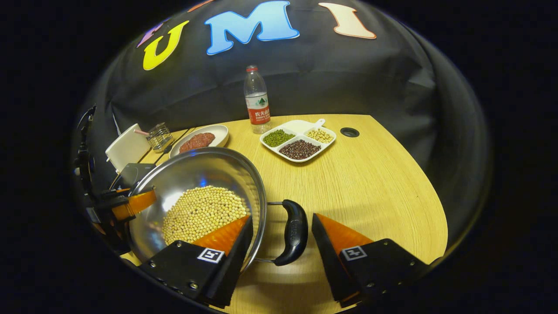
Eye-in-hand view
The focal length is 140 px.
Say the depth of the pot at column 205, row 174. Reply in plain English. From the viewpoint of this photo, the pot at column 205, row 174 is 24 cm away.
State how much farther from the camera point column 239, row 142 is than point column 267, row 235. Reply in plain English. The distance from the camera to point column 239, row 142 exceeds that to point column 267, row 235 by 21 cm.
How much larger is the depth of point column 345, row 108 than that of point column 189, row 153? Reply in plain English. With point column 189, row 153 set to zero depth, point column 345, row 108 sits at 20 cm.
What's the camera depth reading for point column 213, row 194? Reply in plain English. From the viewpoint of this photo, point column 213, row 194 is 23 cm away.
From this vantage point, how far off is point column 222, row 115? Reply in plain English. From the viewpoint of this photo, point column 222, row 115 is 50 cm away.
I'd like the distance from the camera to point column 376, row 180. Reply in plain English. The distance between the lens and point column 376, row 180 is 21 cm.
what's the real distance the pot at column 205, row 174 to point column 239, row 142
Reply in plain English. The actual distance between the pot at column 205, row 174 and point column 239, row 142 is close to 16 cm.
